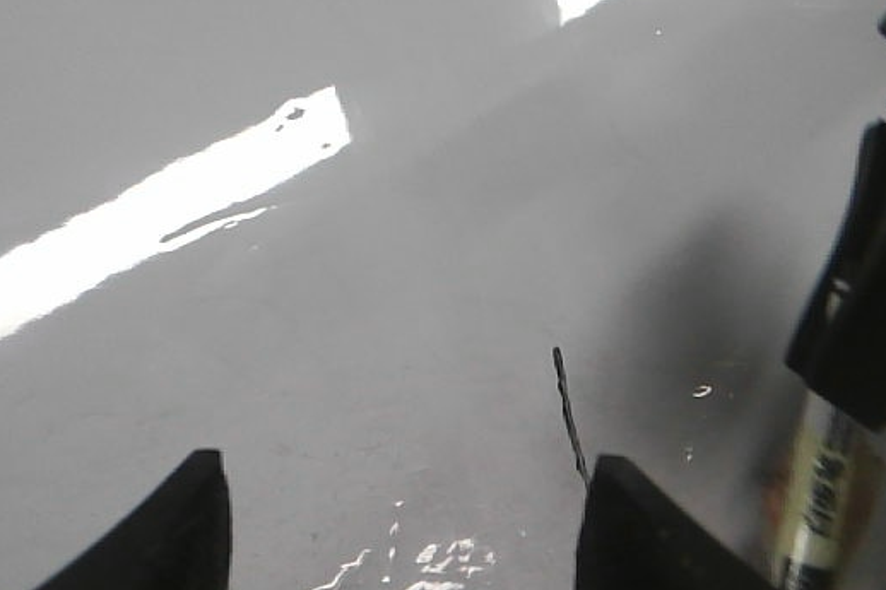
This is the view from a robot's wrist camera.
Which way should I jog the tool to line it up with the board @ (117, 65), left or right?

Left.

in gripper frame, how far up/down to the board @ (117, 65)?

Up by 39mm.

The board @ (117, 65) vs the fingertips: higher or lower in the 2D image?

Higher.

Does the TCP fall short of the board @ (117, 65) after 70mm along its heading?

Yes.

